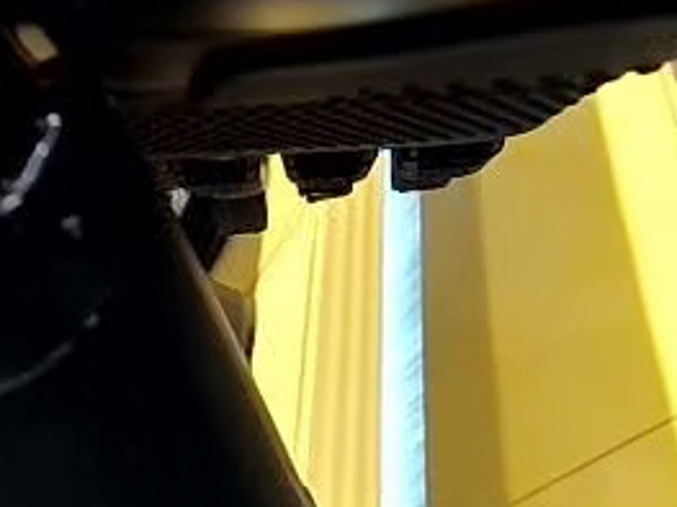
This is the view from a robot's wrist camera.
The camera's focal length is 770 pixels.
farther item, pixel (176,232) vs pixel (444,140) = pixel (444,140)
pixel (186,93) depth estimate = 6.1 cm
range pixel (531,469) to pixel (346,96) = 79.2 cm
